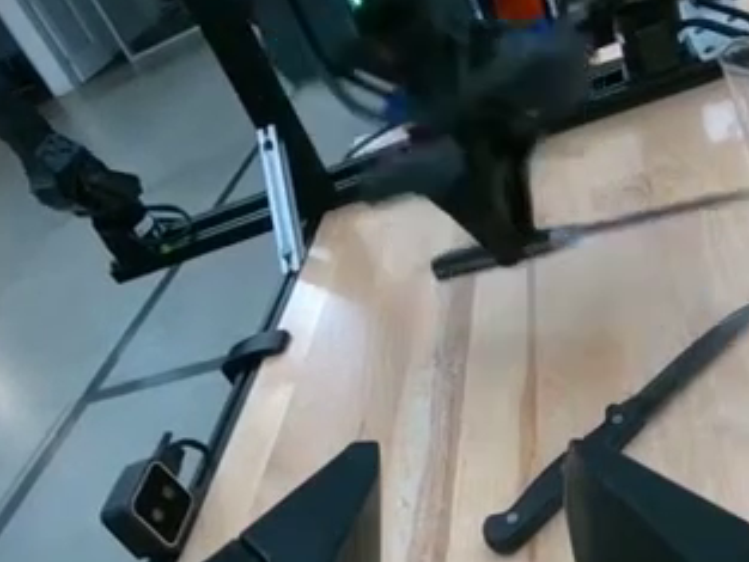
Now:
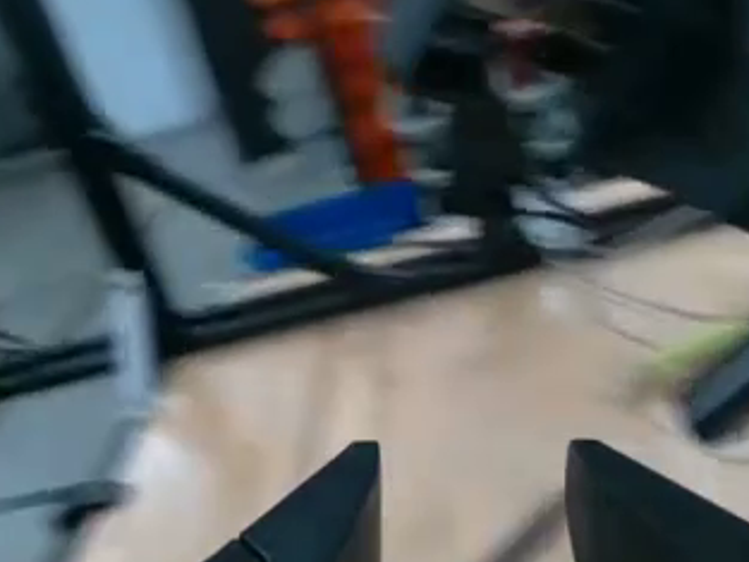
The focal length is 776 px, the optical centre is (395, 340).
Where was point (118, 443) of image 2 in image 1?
[282, 293]
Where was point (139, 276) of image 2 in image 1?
[284, 131]
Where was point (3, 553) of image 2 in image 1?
[188, 413]
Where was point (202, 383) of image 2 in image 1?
[353, 234]
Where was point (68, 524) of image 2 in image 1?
[235, 373]
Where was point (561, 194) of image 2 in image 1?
out of view
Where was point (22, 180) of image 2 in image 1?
[162, 63]
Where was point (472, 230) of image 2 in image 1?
[625, 49]
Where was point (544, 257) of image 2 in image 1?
[708, 69]
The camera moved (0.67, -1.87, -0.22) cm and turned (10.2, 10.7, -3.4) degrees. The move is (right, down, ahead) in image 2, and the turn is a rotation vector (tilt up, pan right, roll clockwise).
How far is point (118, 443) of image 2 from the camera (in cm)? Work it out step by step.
In image 1: (282, 293)
Lens distortion: small
Corrected for the turn = (282, 293) rotated by (-10.2, -10.7, 3.4) degrees = (126, 422)
Parallax in y = 422 - 443 = -21 px
Pixels from centre = 422 - 340 = 82 px
Depth = (focal length * move down - pixels from centre * move ahead) / parallax = (776 * (-1.87) - 82 * (-0.22)) / (-21) = (-1451.12 - (-18.04)) / (-21) = -1433.08 / (-21) = 68.2 cm
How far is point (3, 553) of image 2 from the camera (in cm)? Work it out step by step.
In image 1: (188, 413)
Lens distortion: small
Corrected for the turn = (188, 413) rotated by (-10.2, -10.7, 3.4) degrees = (3, 549)
Parallax in y = 549 - 553 = -4 px, too small to triangulate
Depth ≈ 209.4 cm
